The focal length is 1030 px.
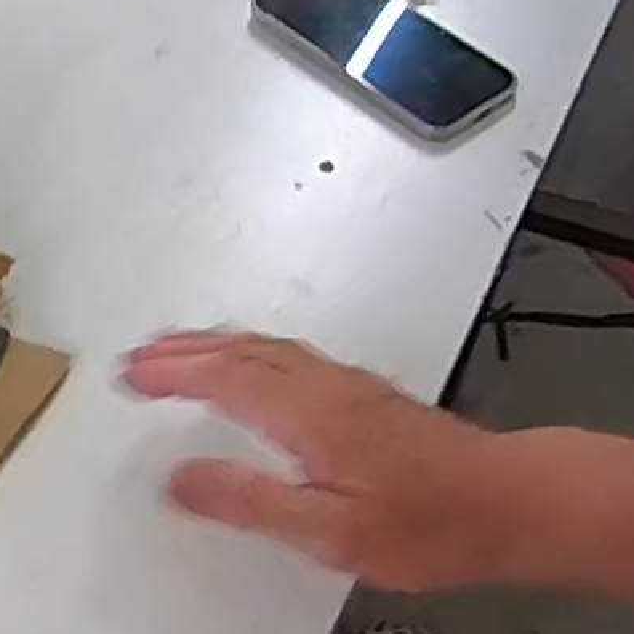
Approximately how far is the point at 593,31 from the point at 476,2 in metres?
0.072

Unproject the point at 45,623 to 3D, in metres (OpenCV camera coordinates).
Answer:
(-0.100, 0.113, 0.377)

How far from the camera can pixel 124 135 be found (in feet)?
1.827

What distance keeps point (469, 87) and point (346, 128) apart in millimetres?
73

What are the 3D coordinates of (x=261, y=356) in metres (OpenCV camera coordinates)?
(-0.021, 0.014, 0.380)

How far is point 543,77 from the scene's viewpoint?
23.08 inches

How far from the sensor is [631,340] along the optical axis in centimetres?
131.6

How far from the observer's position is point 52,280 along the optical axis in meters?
0.481

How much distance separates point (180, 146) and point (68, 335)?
145 mm

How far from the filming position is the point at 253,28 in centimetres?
60.8

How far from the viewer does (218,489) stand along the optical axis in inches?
13.45

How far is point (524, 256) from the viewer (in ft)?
4.918

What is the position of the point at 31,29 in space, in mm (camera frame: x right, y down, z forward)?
(-176, -178, 610)

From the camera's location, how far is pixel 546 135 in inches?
22.07

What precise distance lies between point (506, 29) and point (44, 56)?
0.920ft

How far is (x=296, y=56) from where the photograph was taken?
59.4cm

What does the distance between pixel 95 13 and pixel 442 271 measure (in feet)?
0.916

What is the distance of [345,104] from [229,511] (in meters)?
0.297
